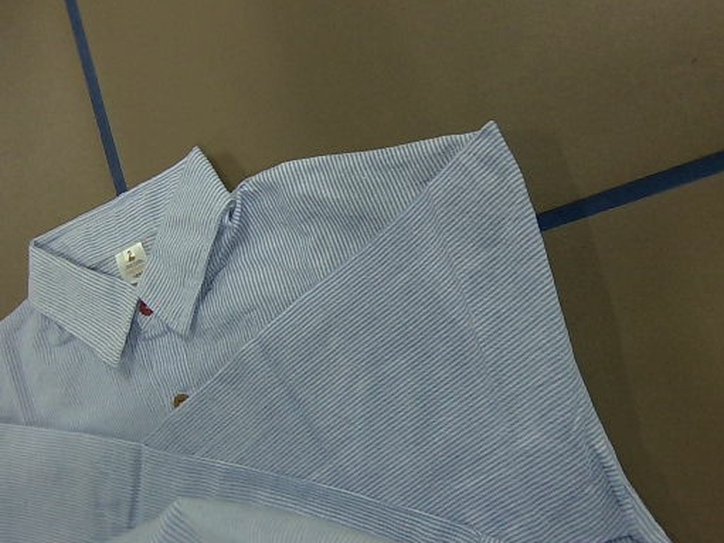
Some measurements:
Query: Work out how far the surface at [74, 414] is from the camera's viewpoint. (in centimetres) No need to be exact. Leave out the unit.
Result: 47
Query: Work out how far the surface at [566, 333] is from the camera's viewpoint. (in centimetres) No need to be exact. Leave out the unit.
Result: 34
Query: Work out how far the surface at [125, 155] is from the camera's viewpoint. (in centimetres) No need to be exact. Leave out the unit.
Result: 45
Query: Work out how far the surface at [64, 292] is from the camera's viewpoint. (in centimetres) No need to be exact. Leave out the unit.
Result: 46
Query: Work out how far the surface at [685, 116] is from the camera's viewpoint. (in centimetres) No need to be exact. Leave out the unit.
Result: 32
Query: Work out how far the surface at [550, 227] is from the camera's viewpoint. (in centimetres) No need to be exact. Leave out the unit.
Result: 35
